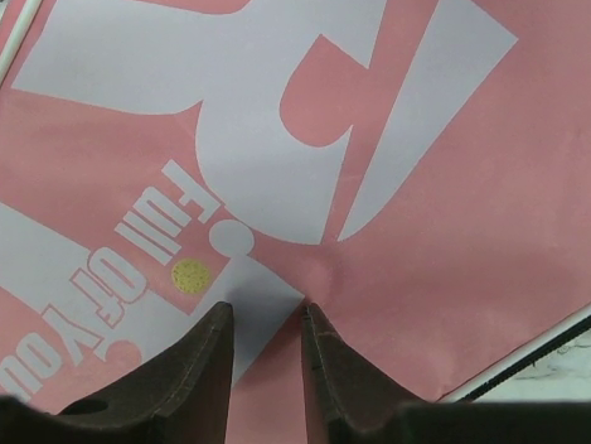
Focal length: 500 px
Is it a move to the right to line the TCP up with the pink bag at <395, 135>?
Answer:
Yes.
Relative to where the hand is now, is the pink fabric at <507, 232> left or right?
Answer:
Going by the photo, right.
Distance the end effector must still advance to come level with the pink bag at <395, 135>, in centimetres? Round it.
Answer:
About 3 centimetres, forward only.
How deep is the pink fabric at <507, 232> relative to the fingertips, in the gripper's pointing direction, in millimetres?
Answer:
Roughly 15 millimetres ahead of the tips.
